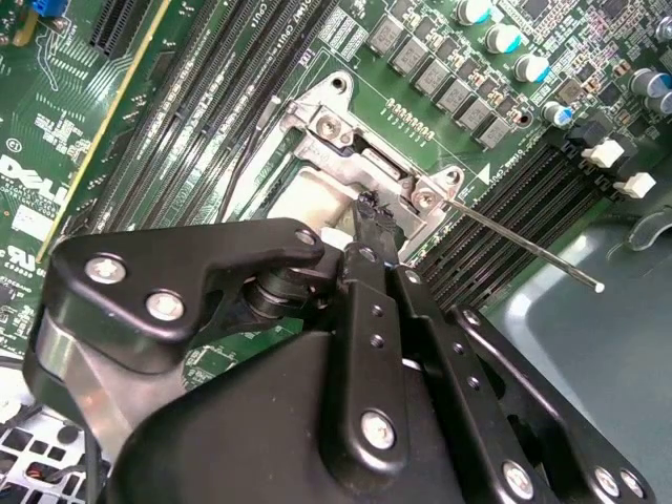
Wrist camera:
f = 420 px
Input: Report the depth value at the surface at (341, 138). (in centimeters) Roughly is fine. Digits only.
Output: 15
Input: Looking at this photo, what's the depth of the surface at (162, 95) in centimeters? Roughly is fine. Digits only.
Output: 14
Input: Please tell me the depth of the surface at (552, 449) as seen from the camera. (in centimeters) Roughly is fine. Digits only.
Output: 9
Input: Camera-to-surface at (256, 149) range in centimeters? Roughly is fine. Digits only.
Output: 15
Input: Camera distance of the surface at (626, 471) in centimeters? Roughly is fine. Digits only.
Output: 8
